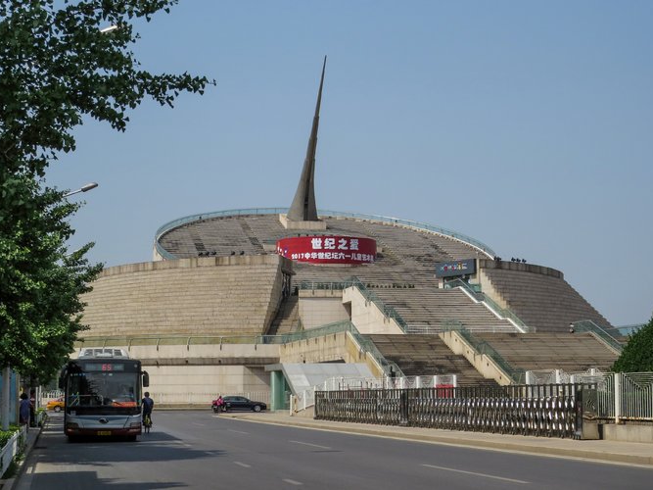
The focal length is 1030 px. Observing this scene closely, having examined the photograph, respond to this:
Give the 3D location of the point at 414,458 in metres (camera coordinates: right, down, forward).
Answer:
(1.94, 4.69, 22.73)

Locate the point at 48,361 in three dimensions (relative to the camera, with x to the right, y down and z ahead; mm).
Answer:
(-9848, 4109, 36598)

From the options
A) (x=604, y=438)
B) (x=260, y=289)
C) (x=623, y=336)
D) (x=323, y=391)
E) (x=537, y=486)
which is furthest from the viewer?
(x=260, y=289)

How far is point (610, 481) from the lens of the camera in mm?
16763

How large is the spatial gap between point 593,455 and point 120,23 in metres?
13.8

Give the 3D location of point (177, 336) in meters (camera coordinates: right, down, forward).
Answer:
(-10.55, 6.49, 73.25)

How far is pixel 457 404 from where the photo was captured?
3500cm

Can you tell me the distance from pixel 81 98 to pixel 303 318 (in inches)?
2470

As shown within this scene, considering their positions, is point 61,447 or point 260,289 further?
point 260,289

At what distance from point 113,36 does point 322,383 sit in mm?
41066

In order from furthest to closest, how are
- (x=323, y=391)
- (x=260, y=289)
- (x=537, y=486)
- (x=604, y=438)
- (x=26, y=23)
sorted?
(x=260, y=289) > (x=323, y=391) > (x=604, y=438) > (x=537, y=486) > (x=26, y=23)

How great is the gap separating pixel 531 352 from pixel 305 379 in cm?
1294

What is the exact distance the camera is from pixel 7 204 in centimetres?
1220

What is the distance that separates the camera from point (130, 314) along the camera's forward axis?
260 feet

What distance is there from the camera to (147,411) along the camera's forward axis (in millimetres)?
38691

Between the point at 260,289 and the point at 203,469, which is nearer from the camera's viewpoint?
the point at 203,469

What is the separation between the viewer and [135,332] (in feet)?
253

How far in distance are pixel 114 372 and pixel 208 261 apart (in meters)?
46.0

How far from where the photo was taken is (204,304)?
7625 centimetres

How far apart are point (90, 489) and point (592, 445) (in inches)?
499

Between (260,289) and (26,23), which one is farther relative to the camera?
(260,289)

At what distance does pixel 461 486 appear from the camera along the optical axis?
52.8 feet

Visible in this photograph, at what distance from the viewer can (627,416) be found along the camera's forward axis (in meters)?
26.8
